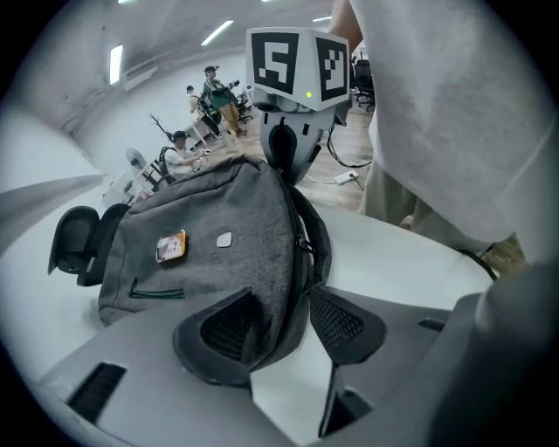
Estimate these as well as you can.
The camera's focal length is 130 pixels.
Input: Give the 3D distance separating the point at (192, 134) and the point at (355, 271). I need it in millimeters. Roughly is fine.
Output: 5200 mm
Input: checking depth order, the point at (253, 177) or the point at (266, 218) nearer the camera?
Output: the point at (266, 218)
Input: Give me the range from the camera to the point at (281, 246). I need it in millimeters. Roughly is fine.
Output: 110 mm
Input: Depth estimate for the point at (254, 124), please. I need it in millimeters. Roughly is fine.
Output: 2890 mm
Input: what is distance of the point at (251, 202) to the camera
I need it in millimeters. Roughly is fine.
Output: 151 mm
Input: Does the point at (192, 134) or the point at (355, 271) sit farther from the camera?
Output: the point at (192, 134)
